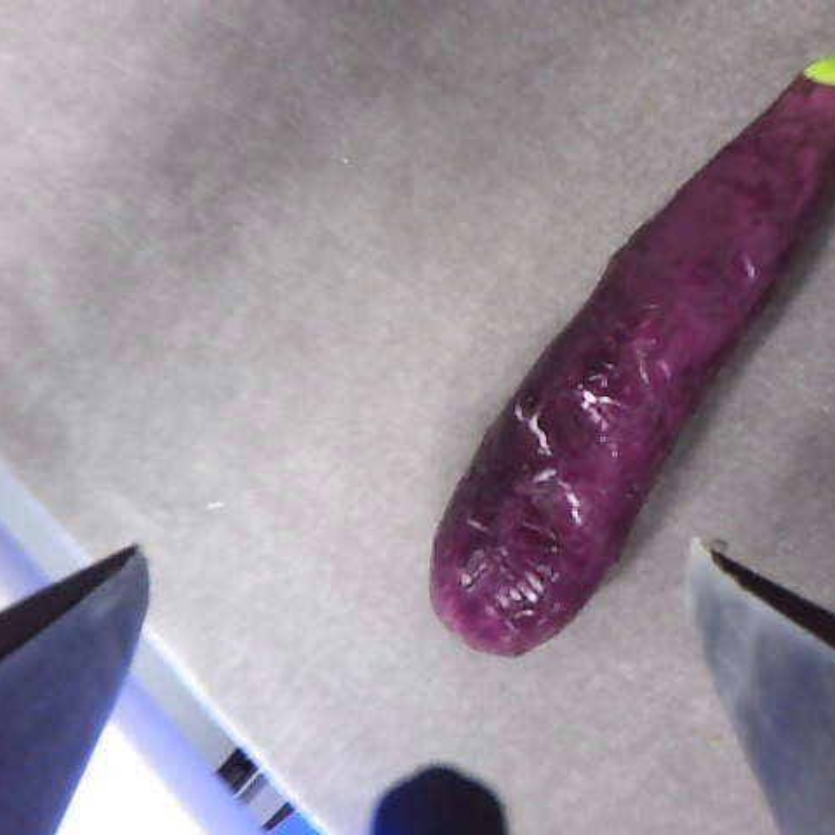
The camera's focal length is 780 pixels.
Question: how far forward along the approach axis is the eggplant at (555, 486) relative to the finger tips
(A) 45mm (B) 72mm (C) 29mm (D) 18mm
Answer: C

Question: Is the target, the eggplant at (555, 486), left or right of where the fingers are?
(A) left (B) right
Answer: B

